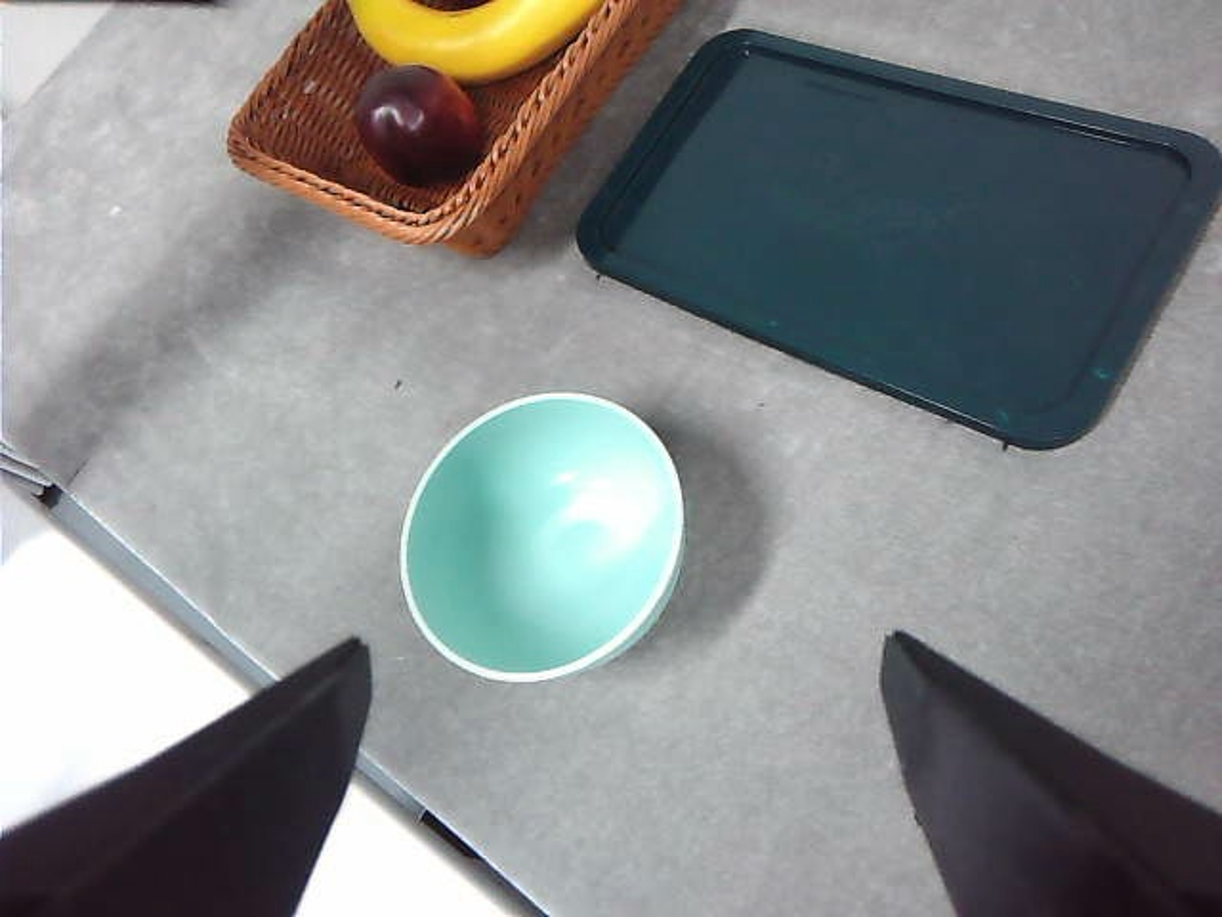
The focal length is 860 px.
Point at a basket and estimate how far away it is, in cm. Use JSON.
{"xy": [287, 144], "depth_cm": 50.8}
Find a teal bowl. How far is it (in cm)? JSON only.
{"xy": [545, 537], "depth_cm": 39.6}
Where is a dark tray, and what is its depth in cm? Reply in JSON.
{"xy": [898, 230], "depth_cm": 40.4}
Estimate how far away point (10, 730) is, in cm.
44.6
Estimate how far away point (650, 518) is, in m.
0.388
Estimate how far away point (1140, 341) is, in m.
0.349
